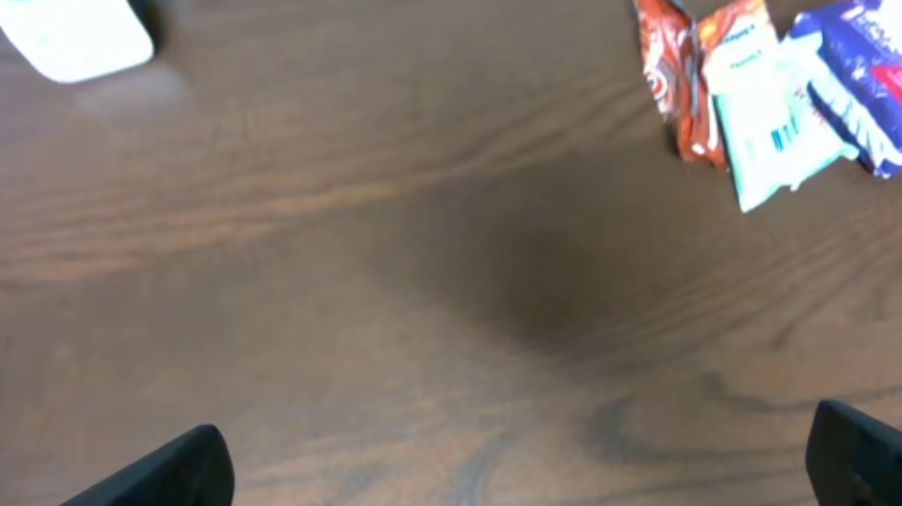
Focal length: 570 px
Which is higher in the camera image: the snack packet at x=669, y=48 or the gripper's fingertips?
the snack packet at x=669, y=48
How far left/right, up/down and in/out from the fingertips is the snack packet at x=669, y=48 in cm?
right: 12.5 centimeters, up: 3.4 centimeters, forward: 40.1 centimeters
